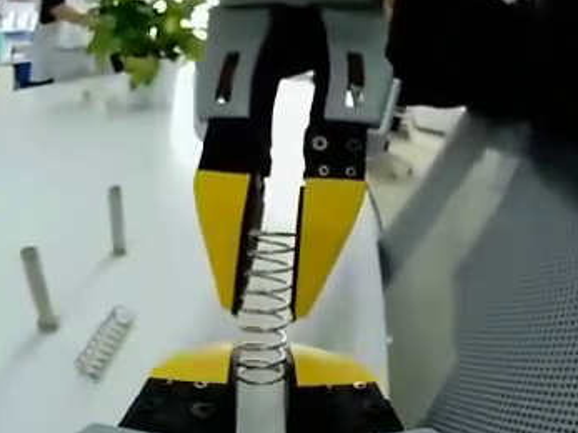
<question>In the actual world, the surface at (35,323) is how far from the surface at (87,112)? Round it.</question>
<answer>Approximately 71cm.</answer>
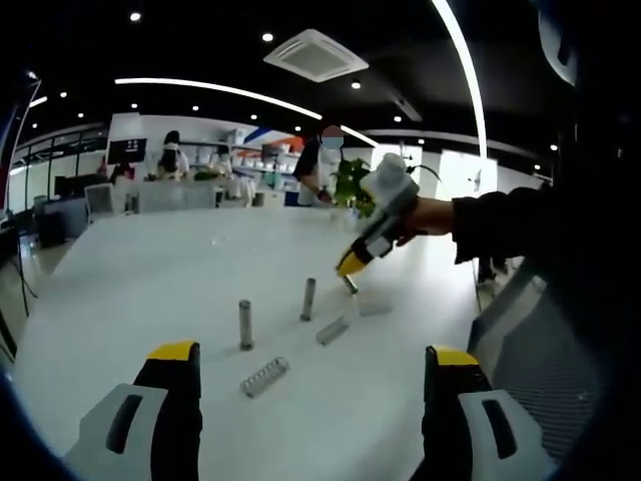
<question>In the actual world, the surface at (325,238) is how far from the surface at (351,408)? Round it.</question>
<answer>Approximately 60cm.</answer>
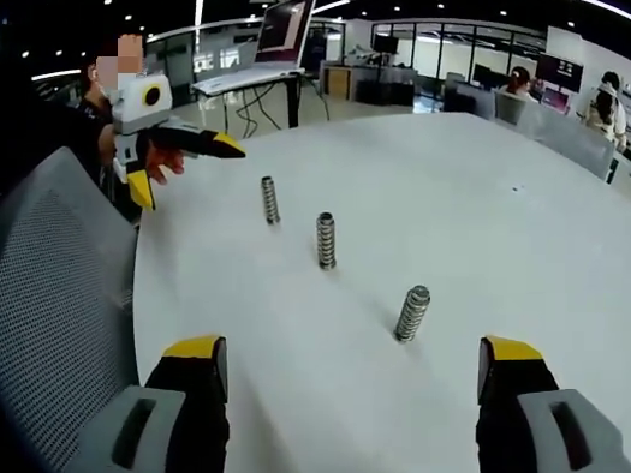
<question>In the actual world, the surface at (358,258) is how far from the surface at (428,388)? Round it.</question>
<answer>Approximately 14cm.</answer>
